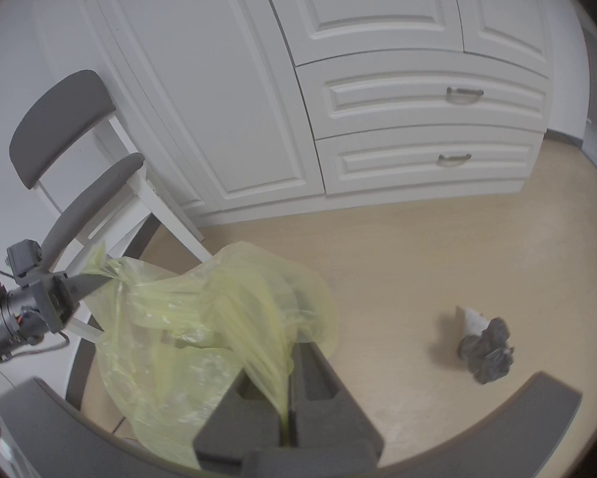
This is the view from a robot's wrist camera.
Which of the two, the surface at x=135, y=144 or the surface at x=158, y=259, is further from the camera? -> the surface at x=158, y=259
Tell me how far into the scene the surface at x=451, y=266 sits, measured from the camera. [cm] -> 40.5 cm
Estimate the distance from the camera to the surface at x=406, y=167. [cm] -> 46.9 cm
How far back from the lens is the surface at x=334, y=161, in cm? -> 48.2 cm
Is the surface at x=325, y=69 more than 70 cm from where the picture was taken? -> no
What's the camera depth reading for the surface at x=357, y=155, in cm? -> 46.1 cm
